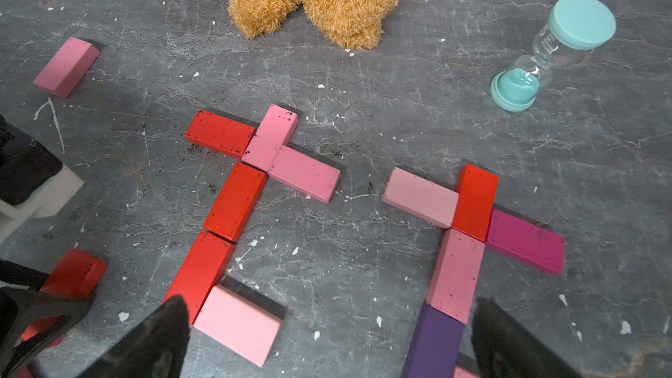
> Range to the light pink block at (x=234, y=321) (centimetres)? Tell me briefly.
Close to 21.7 cm.
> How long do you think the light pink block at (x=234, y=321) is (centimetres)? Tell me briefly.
Maybe 6.0 cm.
